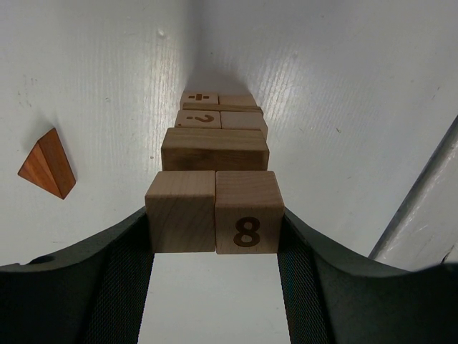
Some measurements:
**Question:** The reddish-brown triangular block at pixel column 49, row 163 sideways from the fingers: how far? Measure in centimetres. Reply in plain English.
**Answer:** The lateral offset of the reddish-brown triangular block at pixel column 49, row 163 from the gripper fingertips is 14.7 centimetres to the left.

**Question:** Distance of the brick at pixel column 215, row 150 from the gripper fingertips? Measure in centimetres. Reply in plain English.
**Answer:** Distance from the claw tips to the brick at pixel column 215, row 150 is estimated at 3.0 centimetres.

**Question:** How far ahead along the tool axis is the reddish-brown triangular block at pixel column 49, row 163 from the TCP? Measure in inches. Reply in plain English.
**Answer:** In the gripper's forward direction, the gap from the tips to the reddish-brown triangular block at pixel column 49, row 163 measures 2.9 inches.

